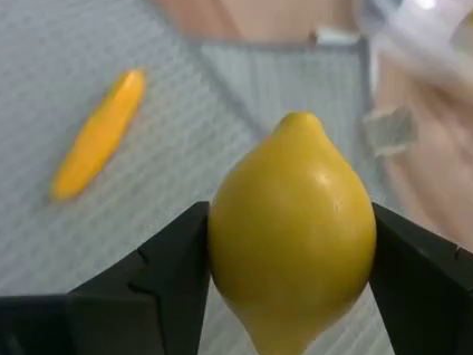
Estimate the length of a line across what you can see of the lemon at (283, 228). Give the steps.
Real size ≈ 4.3 cm
Edge pixels: (238, 163), (342, 314)
Apparent size = √((342 - 238)² + (314 - 163)²) = 183 px
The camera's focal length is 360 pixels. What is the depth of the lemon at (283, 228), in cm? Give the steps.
Depth = focal length × real size / apparent size = 360 × 4.3 / 183 = 8.5 cm
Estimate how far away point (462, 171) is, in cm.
20.6
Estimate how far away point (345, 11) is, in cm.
23.0
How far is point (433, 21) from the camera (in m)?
0.24
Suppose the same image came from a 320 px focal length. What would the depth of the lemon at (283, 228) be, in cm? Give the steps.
Depth = focal length × real size / apparent size = 320 × 4.3 / 183 = 7.5 cm
